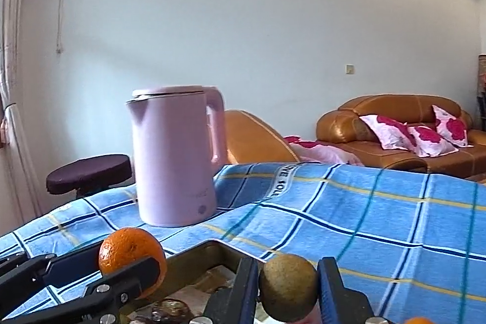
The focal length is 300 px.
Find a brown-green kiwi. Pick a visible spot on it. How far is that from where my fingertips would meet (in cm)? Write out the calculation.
Where the fingertips would meet: pixel (287, 271), depth ≈ 12.9 cm
Brown-green kiwi: pixel (287, 288), depth ≈ 10.7 cm
Ahead = object depth - fingertip depth = 10.7 - 12.9 = -2.2 cm
Right of the fingertips ≈ 0.0 cm
Down from the fingertips ≈ 0.0 cm
Straight-line distance = √(ahead² + right² + down²) = √((-2.2)² + 0.0² + 0.0²) = 2.2 cm
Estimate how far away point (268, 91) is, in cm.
243.5
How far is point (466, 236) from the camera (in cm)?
34.2
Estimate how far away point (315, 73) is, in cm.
256.6
